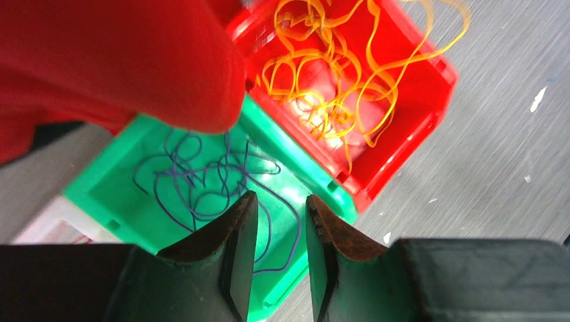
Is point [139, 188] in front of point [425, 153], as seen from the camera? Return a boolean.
true
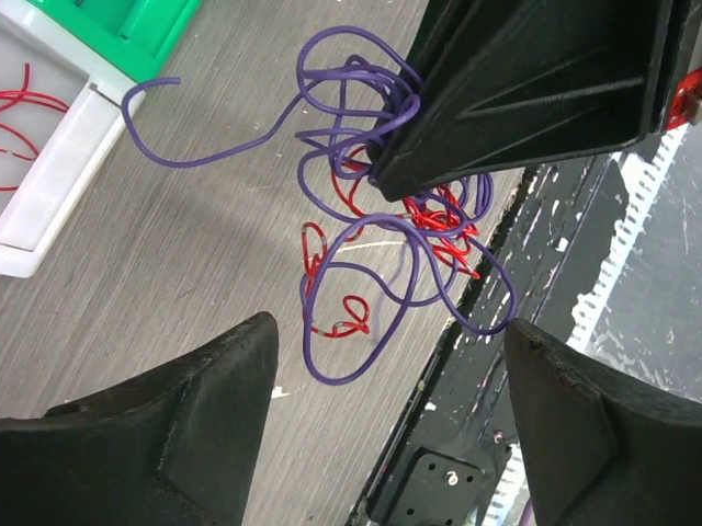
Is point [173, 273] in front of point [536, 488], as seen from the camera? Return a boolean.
false
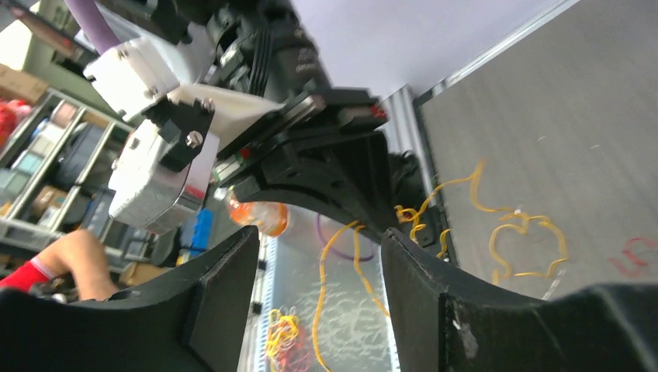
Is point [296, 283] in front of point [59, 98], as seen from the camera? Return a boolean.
true
